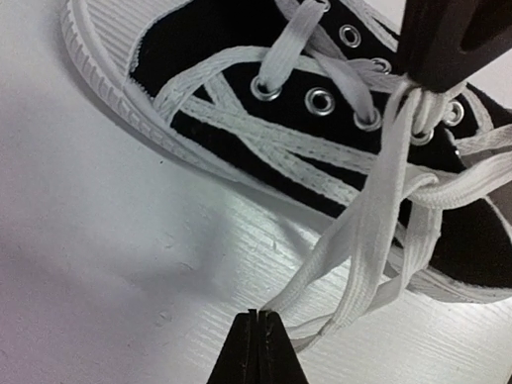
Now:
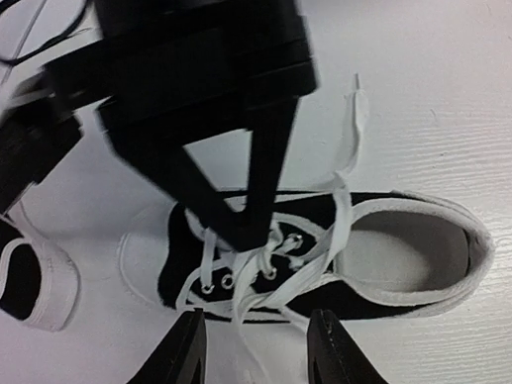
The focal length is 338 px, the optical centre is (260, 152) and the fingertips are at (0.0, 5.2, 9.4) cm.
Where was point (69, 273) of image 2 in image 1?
out of view
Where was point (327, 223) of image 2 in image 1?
[497, 121]
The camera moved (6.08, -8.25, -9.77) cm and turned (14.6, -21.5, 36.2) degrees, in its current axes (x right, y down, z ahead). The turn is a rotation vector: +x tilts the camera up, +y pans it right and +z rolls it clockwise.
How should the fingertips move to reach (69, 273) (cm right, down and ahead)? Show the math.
Same point in image 1: out of view, so can't triangulate
Estimated depth ≈ 24.5 cm
Right of the camera ≈ -16.4 cm
Down from the camera ≈ 10.4 cm
Offset = (right, down, depth) - fingertips = (-16.4, 10.4, 24.5) - (0.0, 5.2, 9.4) = (-16.4, 5.2, 15.1) cm
Between the fingers? no
